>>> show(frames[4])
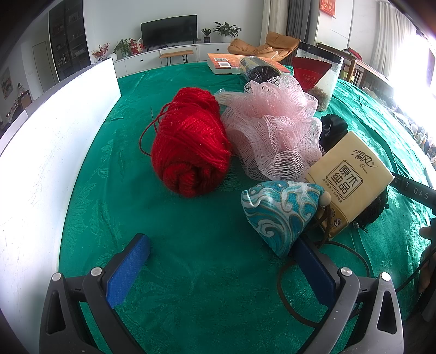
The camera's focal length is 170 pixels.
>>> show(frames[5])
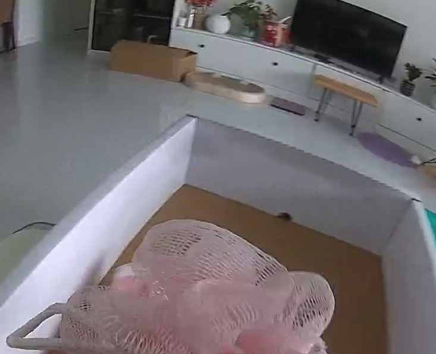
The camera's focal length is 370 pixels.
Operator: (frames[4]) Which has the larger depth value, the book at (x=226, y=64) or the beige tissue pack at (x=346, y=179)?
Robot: The book.
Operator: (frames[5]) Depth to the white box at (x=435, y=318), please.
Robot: About 26.1 centimeters.
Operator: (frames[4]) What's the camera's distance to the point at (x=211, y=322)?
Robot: About 7.9 centimeters.
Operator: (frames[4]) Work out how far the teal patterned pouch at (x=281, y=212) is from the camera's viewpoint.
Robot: About 8.9 centimeters.
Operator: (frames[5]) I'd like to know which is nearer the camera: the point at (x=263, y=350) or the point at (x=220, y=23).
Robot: The point at (x=263, y=350).
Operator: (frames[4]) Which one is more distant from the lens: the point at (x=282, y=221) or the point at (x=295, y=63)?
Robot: The point at (x=295, y=63).
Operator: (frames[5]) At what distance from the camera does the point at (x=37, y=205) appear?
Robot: About 133.7 centimeters.
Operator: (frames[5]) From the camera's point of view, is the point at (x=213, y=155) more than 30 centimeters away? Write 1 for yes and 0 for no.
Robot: 1
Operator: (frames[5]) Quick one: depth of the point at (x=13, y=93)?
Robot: About 231.6 centimeters.
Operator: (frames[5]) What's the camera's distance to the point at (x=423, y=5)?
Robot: About 235.8 centimeters.
